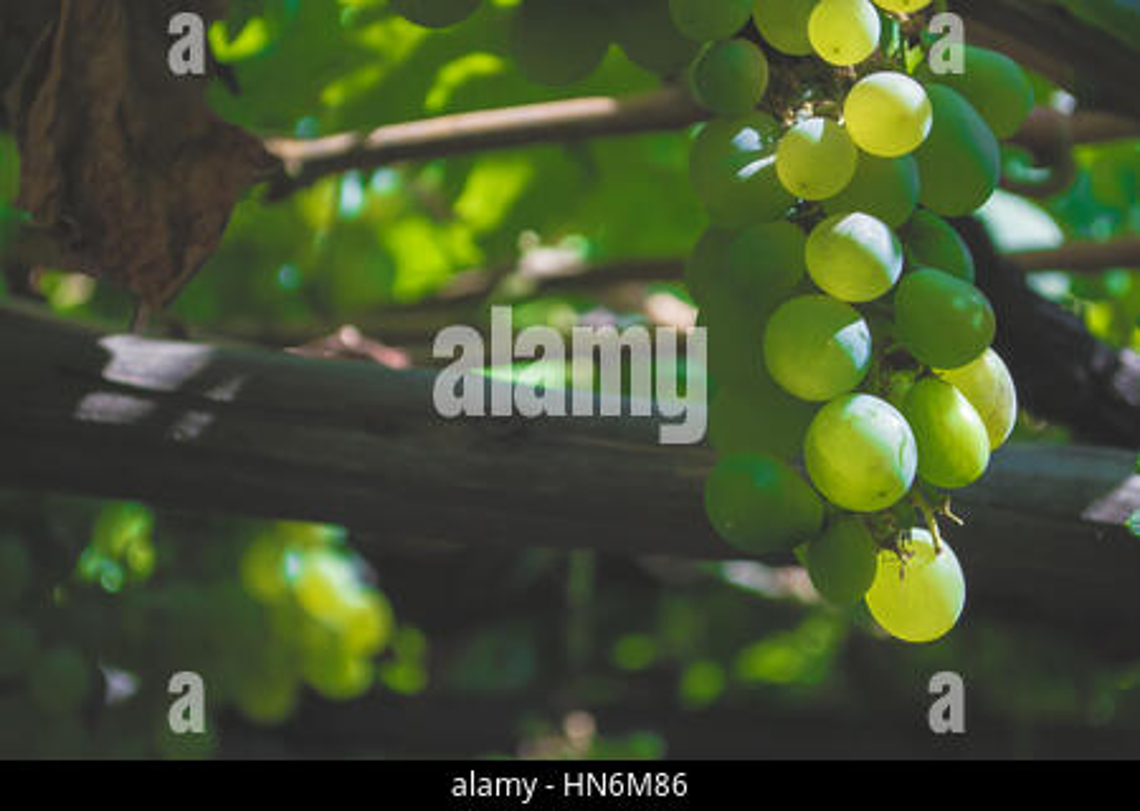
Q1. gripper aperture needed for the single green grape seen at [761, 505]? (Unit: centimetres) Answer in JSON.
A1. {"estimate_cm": 1.8}

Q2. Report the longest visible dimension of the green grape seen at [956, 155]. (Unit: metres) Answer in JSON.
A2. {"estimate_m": 0.020}

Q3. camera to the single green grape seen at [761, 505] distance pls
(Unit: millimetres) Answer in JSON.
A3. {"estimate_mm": 294}

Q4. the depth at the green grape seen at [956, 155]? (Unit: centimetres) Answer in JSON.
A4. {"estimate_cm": 31.2}

